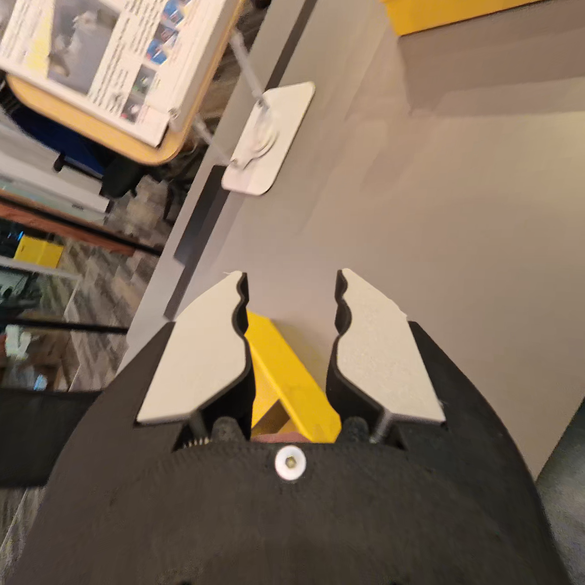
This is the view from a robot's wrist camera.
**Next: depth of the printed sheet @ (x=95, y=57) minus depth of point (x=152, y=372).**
0.263 metres

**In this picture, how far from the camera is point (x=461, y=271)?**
0.253 metres

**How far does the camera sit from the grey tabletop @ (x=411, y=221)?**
0.294 metres

